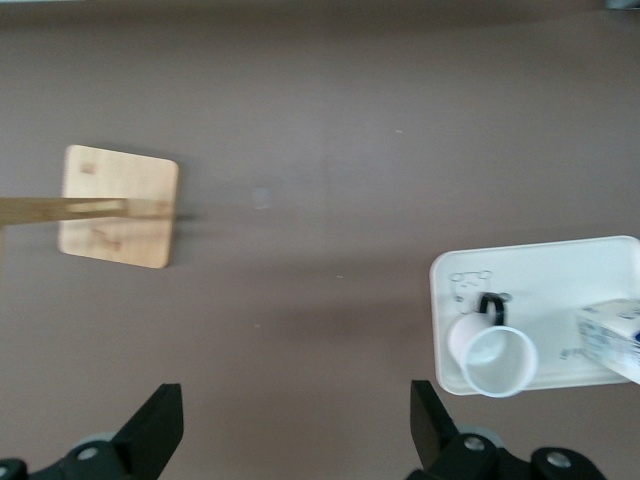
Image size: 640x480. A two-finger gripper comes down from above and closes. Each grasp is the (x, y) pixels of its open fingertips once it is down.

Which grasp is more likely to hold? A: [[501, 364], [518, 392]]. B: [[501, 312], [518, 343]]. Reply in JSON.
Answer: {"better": "A", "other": "finger_hits_object"}

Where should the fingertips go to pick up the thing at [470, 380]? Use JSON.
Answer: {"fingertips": [[502, 343], [524, 318]]}

